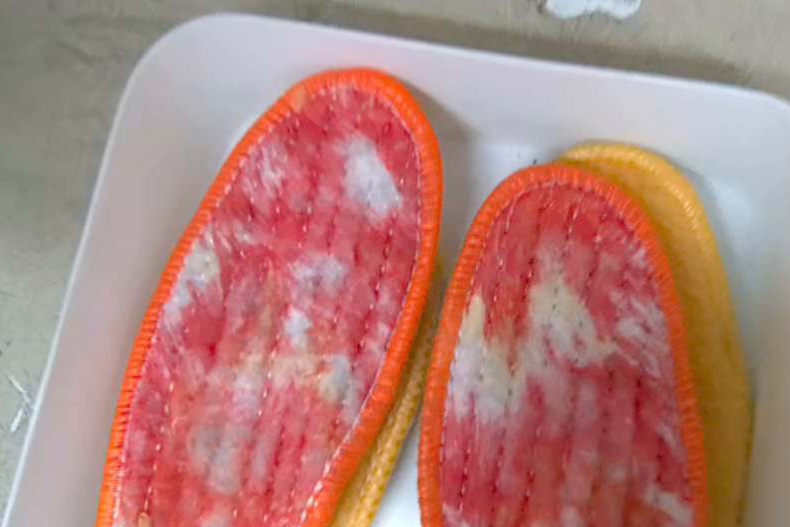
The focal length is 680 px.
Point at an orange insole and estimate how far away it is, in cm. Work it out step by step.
Pixel: (284, 316)
Edge pixels: (116, 418), (335, 509)
Size in pixels = sqrt((335 - 116)^2 + (509 - 418)^2) = 237 px
True size: about 6.2 cm
Depth = focal length * true size / size in pixels = 680 * 6.2 / 237 = 17.8 cm
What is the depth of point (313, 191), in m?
0.19
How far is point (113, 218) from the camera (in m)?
0.18
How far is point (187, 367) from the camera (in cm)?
18.1
